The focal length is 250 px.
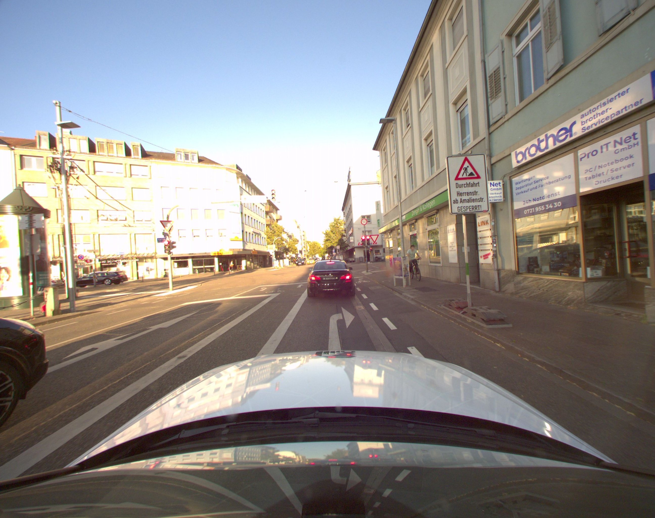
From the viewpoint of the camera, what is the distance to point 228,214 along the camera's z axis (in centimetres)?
3843

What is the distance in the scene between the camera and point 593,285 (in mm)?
5009

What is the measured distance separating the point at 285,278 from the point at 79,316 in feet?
38.3

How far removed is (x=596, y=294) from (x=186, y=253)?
40933 millimetres

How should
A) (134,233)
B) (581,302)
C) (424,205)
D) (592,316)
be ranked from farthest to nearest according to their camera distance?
(134,233)
(424,205)
(581,302)
(592,316)

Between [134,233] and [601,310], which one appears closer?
[601,310]

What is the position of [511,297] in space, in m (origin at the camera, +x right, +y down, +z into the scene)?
(4.80, 1.05, 6.57)

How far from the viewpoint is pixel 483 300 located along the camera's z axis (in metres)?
6.45

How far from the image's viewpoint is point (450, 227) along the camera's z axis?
10.2 metres

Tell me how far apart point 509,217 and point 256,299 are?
886 cm

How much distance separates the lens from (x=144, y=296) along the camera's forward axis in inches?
537

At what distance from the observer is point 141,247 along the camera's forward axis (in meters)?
34.2

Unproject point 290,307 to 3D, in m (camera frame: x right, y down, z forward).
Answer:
(-1.33, 1.57, 7.89)

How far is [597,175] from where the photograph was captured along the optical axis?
4652 mm

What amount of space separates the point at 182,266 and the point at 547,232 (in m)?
44.4

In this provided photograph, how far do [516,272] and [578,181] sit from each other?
8.79ft

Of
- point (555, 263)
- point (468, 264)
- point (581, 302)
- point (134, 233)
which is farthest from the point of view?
point (134, 233)

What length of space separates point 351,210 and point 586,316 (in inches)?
2031

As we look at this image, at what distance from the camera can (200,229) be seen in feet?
121

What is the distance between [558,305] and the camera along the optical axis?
5351 mm

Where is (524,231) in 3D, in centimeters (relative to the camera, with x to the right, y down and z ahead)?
(539, -72, 687)

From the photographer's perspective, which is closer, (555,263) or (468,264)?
(555,263)
